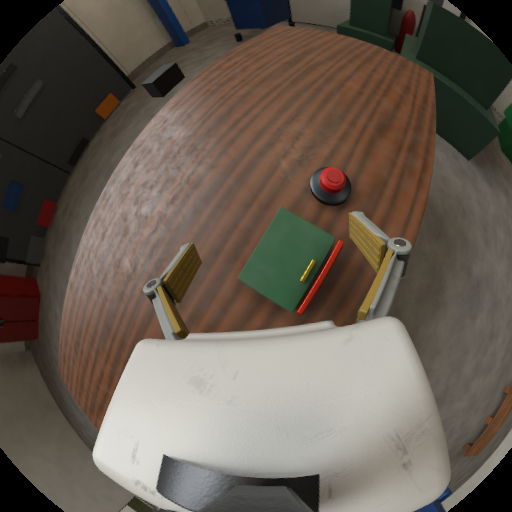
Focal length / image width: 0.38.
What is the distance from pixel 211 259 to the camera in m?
0.437

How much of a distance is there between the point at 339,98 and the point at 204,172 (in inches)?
19.45

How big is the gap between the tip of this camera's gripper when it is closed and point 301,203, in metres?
0.277

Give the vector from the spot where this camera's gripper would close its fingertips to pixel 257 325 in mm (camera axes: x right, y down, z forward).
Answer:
(-10, 166, 227)

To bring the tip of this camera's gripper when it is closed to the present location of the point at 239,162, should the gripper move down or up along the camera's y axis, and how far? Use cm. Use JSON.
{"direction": "up", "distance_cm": 22.6}

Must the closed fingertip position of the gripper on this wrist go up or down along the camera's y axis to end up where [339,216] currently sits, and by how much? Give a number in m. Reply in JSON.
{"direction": "up", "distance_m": 0.071}

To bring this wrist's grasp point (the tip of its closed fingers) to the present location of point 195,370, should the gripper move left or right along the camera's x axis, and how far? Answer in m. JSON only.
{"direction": "left", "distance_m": 0.030}

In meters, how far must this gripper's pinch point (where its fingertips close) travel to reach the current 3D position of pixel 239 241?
0.263

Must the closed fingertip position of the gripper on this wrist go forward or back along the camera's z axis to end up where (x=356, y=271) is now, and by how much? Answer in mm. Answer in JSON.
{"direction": "forward", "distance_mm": 200}

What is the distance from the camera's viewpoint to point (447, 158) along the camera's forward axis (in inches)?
41.90

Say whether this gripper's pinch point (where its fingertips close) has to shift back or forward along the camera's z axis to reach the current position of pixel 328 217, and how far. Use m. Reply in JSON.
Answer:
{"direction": "forward", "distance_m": 0.226}

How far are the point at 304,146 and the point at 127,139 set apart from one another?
2691 mm

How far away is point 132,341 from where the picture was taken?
459 millimetres

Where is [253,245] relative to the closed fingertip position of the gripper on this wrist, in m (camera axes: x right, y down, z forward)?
(-0.019, -0.007, 0.251)

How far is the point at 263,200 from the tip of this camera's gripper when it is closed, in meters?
0.282

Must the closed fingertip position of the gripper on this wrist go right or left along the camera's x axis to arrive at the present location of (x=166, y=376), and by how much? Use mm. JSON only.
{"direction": "left", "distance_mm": 40}

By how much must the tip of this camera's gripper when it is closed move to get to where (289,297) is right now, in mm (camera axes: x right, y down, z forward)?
(47, 90, 163)

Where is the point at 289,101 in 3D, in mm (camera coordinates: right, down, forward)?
(104, -481, 458)

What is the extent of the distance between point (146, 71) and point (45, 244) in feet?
13.853

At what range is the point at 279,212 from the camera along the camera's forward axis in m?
0.355
